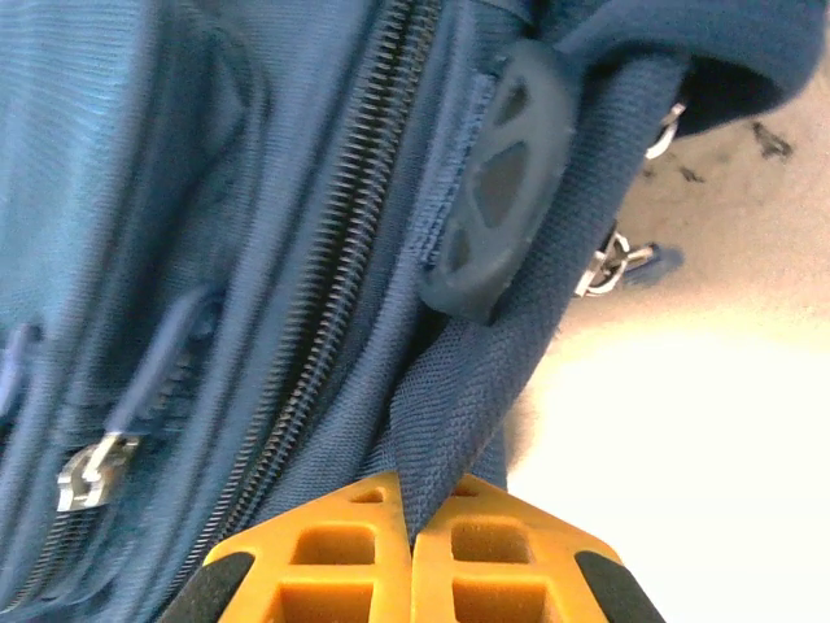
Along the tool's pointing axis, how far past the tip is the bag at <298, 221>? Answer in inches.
It's 1.0 inches.
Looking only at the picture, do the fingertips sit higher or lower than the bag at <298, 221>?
The fingertips are lower in the picture.
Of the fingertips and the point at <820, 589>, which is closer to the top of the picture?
The fingertips are nearer the top of the picture than the point at <820, 589>.
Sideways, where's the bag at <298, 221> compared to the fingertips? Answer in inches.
Something like 0.9 inches to the left.
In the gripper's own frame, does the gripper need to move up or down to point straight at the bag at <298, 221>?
You'd move up.
